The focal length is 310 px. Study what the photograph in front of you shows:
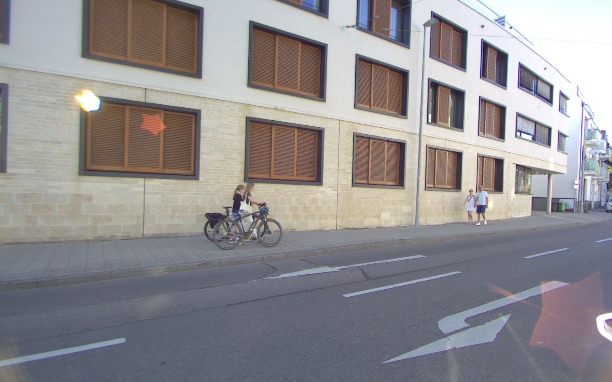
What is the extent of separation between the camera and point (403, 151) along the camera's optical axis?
1396cm

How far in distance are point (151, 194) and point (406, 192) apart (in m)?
10.3

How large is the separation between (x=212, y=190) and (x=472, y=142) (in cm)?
1403

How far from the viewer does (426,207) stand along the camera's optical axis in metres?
15.0

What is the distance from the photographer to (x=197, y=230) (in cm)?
964

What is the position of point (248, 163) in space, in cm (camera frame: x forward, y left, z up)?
(1055, 201, 95)

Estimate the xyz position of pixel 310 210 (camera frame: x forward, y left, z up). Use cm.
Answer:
(1153, -7, -61)

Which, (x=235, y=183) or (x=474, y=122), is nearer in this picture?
(x=235, y=183)

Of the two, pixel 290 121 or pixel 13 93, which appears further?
pixel 290 121

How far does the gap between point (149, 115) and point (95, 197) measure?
8.60ft

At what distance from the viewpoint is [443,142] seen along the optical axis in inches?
615

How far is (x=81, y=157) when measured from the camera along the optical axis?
27.2 ft

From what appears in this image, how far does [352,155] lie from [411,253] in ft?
16.9

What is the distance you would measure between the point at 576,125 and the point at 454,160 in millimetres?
23712

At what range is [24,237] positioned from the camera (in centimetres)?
781

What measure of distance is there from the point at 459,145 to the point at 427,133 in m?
2.75

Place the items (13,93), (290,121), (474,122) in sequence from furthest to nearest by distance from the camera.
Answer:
(474,122)
(290,121)
(13,93)

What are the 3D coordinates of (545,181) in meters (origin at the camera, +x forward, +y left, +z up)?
(26.63, -20.11, 0.93)

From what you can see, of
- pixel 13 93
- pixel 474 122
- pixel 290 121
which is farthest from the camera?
pixel 474 122

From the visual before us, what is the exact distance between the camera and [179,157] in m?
9.62

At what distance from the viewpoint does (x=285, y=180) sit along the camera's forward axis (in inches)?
433

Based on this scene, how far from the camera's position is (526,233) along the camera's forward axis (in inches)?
522
